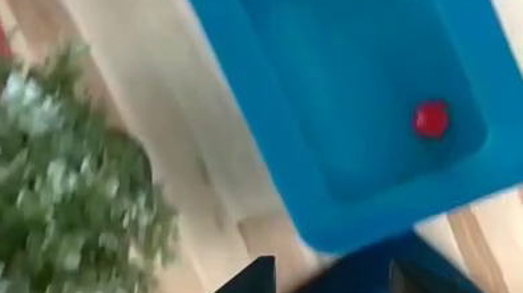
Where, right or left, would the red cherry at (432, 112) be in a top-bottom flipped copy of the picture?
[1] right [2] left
[1]

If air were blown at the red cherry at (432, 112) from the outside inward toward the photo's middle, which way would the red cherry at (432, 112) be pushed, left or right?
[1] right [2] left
[2]

